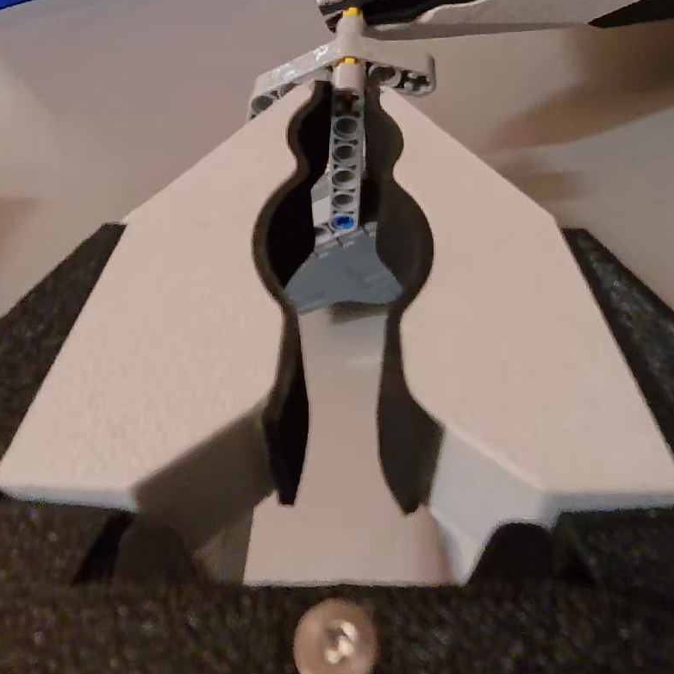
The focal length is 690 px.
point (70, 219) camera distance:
11.4 in
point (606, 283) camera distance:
3.5 in
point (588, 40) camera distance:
8.7 in
